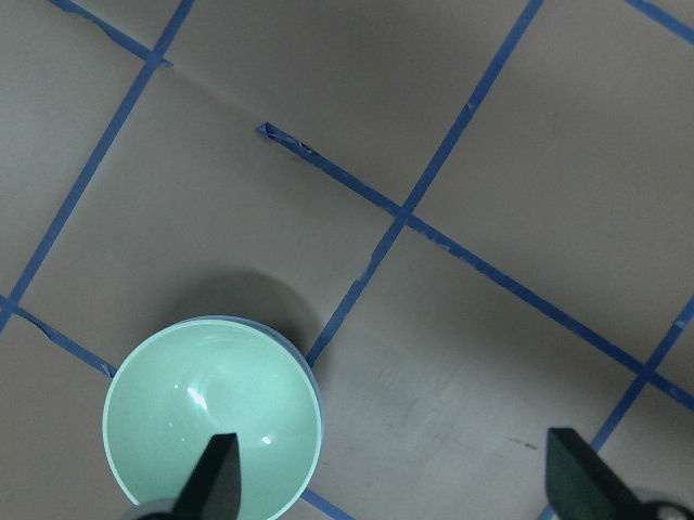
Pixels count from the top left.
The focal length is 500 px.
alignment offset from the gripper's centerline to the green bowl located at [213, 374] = left: 13 centimeters, down: 6 centimeters
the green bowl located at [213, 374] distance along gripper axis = 24 centimeters
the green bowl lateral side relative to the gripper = left
